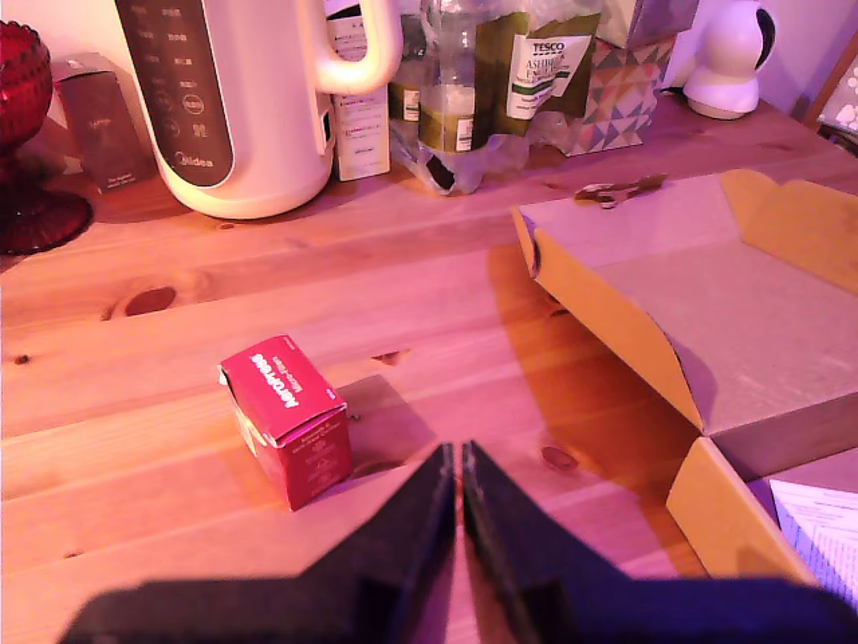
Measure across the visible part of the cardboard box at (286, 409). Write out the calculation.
Real span ≈ 8.9 cm
Edge pixels: (246, 349), (335, 482)
Apparent span = √((335 − 246)² + (482 − 349)²) = 160 px
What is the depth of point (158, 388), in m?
0.40
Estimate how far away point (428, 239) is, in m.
0.52
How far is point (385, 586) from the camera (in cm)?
6.1
